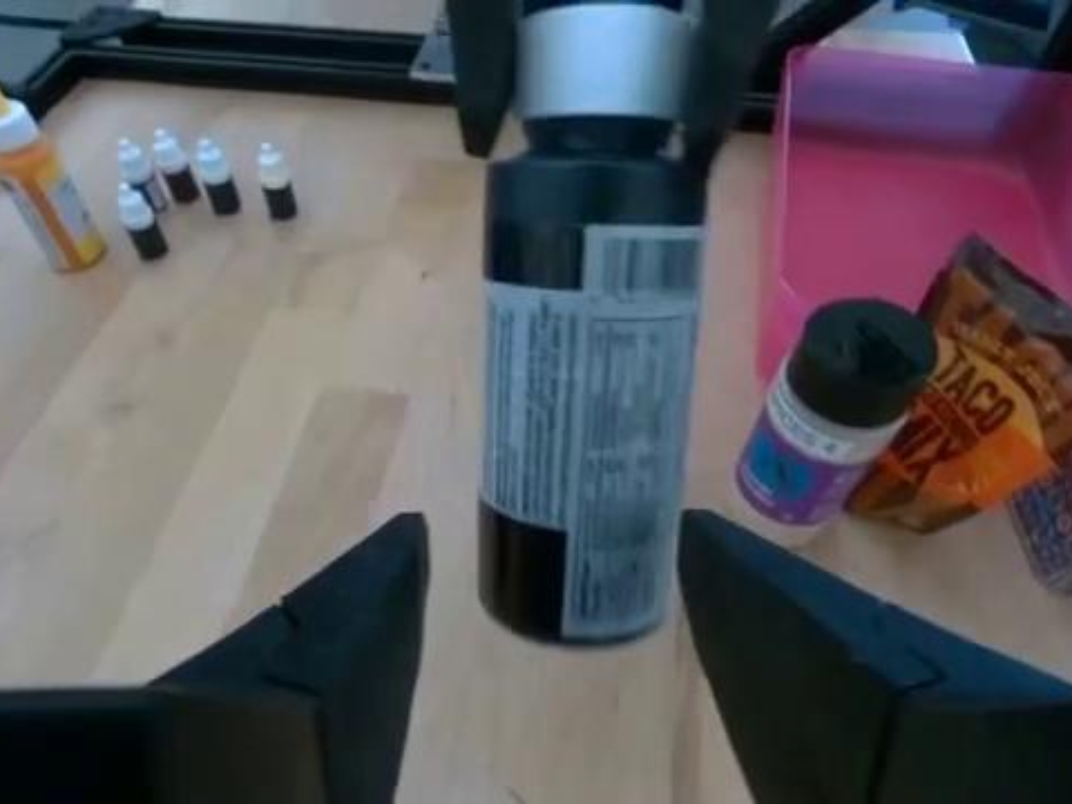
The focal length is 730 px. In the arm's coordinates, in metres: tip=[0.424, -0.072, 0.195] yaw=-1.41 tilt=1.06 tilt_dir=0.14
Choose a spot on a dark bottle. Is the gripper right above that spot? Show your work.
Dark bottle: pixel (586, 423)
Going straight down, the gripper lands at: (548, 535)
Offset right in the image ~ 0.005 m
Offset up in the image ~ 0.009 m
Image right, in the arm's axes = (cos(yaw), sin(yaw)) = (cos(-1.41), sin(-1.41)) = (0.160, -0.987)
Image up, in the arm's axes = (-sin(yaw), cos(yaw)) = (0.987, 0.160)
Move = offset right * image right + offset up * image up = 0.005 * (0.160, -0.987) + 0.009 * (0.987, 0.160) = (0.010, -0.003) m
Goal = tip + move = (0.424, -0.072) + (0.010, -0.003) = (0.434, -0.075) m
Length of the move = sqrt(0.010**2 + (-0.003)**2) = 0.010 m
Lined up (within 0.02 m)? 0.010 < 0.02, so yes
